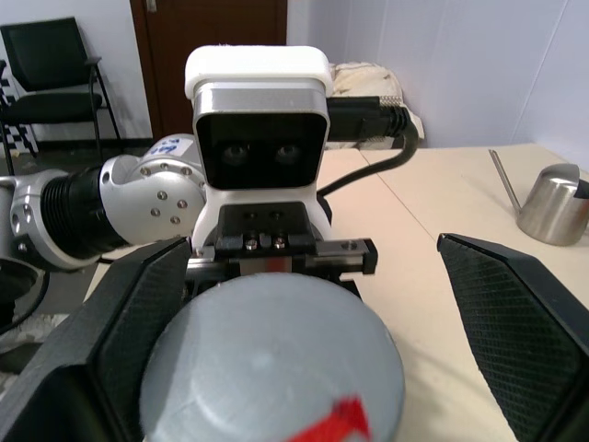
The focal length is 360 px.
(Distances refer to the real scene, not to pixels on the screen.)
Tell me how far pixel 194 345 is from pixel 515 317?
62 millimetres

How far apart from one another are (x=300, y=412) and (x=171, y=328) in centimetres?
3.2

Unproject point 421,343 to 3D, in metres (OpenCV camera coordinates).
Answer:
(0.119, 0.109, 0.323)

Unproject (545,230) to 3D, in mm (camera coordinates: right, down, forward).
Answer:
(336, 13, 472)

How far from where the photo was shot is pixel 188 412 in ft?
0.20

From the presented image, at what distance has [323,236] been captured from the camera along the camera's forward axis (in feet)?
0.52

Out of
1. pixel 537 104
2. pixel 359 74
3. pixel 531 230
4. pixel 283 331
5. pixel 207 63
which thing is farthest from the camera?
pixel 359 74

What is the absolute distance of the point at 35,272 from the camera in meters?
0.24

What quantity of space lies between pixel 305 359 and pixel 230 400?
1.5 cm

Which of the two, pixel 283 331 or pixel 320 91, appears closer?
pixel 283 331

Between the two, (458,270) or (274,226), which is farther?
(274,226)

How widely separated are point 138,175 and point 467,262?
0.587ft

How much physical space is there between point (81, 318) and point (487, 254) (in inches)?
3.16

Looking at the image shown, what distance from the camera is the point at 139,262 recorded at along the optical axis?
0.241ft

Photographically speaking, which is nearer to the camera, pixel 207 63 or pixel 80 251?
pixel 207 63

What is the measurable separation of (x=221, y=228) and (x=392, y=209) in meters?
0.42

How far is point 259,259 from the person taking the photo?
131mm

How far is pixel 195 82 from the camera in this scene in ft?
0.36

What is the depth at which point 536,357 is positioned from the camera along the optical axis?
64 mm

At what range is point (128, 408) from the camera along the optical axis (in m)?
0.06

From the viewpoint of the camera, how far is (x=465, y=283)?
88 millimetres

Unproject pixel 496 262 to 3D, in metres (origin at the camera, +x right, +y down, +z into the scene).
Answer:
(0.043, 0.009, 0.075)

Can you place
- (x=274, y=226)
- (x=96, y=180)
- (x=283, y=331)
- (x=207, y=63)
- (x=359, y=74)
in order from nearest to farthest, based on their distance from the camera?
(x=283, y=331) → (x=207, y=63) → (x=274, y=226) → (x=96, y=180) → (x=359, y=74)
